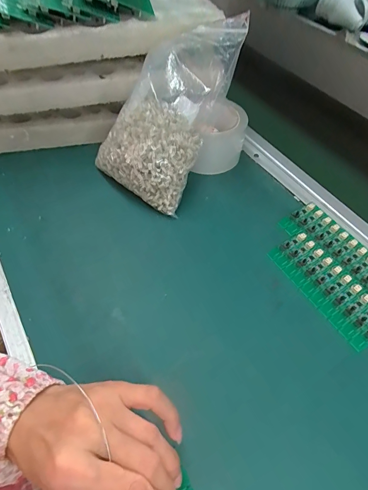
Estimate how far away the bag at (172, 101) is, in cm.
38.1
